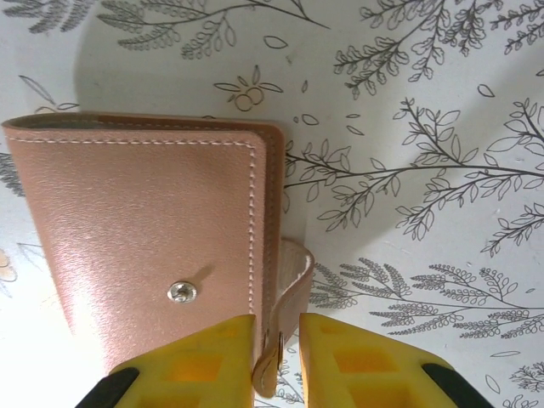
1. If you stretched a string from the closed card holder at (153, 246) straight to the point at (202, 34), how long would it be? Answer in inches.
2.4 inches
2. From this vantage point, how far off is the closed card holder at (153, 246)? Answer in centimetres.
9.8 centimetres
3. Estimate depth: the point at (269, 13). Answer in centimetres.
8.9 centimetres
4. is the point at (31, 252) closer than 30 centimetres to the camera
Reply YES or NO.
YES
